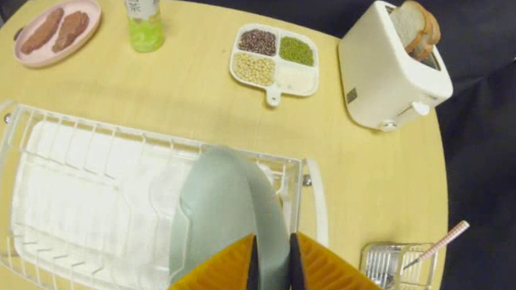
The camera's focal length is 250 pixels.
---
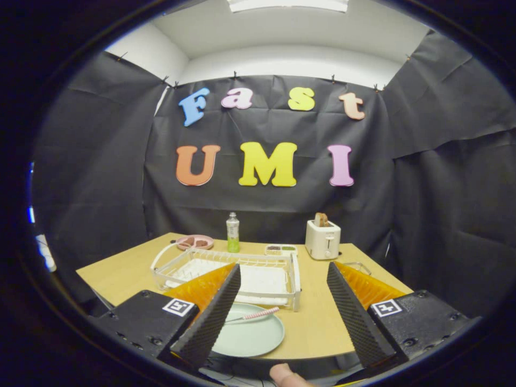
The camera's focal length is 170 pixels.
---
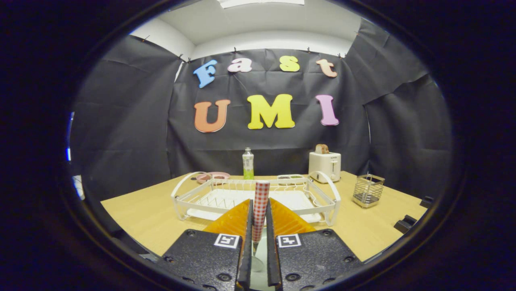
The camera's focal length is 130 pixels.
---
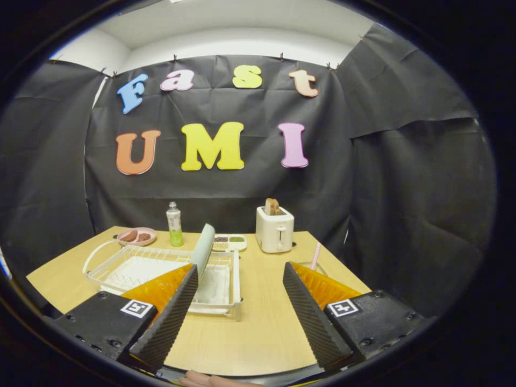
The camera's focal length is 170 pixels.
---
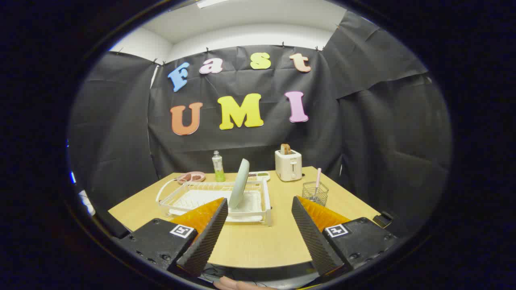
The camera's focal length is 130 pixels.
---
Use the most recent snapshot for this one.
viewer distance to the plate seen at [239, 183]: 39cm
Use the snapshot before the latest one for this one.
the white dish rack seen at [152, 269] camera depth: 43cm
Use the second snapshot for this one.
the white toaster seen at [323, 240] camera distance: 68cm
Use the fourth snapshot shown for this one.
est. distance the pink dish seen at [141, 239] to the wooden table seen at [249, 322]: 66cm
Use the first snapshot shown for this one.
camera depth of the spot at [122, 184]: 31cm
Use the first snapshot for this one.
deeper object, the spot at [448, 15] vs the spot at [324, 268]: The spot at [448, 15]
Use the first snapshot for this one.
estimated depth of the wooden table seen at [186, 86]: 41cm
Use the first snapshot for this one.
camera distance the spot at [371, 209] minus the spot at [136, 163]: 8cm
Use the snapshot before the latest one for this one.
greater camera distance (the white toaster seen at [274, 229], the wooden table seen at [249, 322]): The white toaster
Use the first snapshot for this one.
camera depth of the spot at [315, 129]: 45cm
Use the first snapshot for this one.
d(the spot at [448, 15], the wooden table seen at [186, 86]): 70cm
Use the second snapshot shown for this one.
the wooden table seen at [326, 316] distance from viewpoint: 29cm
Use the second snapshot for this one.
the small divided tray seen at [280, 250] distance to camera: 82cm
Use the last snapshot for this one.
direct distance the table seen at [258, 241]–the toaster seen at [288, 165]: 50cm
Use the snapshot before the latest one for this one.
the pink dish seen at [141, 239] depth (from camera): 66cm
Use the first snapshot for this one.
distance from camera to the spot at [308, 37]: 55cm
